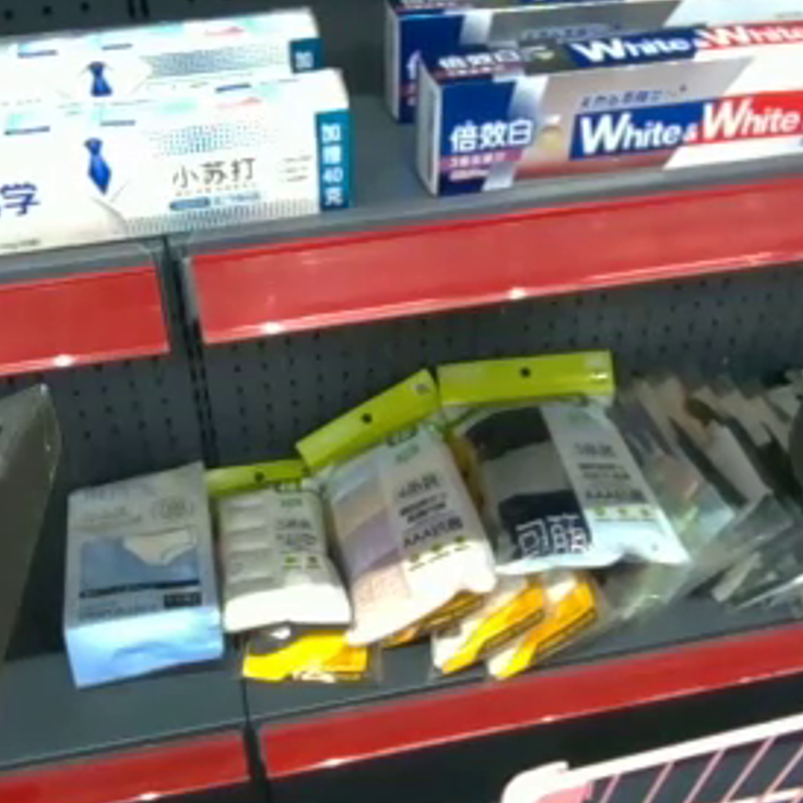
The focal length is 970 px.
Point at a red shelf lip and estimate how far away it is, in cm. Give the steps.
Location: (285, 288)
Opposite edges: (738, 185), (749, 269)
Span in pixels = √((749 − 738)² + (269 − 185)²) = 85 px
True span ≈ 4.0 cm
Distance from the camera = focal length × true span / span in pixels = 970 × 4.0 / 85 = 45.6 cm
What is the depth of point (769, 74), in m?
0.441
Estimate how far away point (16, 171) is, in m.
0.404
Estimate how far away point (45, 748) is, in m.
0.713
